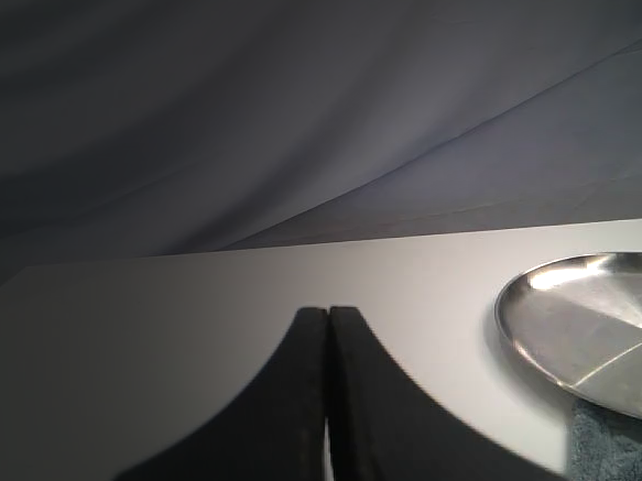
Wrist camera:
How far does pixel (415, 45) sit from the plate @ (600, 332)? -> 502 mm
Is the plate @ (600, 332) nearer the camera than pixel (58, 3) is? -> Yes
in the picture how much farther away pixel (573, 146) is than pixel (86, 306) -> 302 mm
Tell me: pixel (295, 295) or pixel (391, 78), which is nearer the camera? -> Pixel (295, 295)
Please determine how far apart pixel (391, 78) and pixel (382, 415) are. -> 788 mm
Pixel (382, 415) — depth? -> 73 mm
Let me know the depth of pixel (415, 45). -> 793 mm
